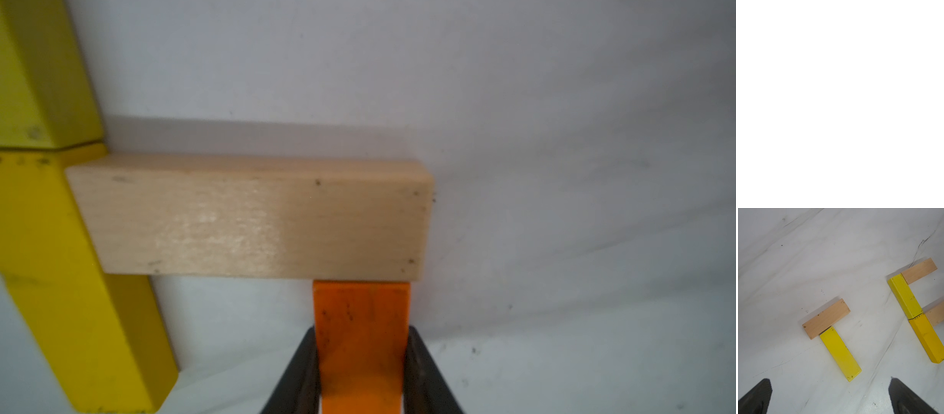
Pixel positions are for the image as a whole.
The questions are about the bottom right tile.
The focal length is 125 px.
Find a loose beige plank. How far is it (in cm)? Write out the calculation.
Position in the image: (825, 318)
Endpoints: (806, 332), (846, 305)
Span in the image = sqrt((846 - 806)^2 + (332 - 305)^2) = 48 px
Real span ≈ 8.8 cm
Distance = focal length * real span / span in the image = 125 * 8.8 / 48 = 22.9 cm
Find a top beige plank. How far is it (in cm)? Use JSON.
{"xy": [918, 270], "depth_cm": 27.3}
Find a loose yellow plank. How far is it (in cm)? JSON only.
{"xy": [840, 353], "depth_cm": 21.7}
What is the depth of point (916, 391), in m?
0.23
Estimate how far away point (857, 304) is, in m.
0.25
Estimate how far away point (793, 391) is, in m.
0.21
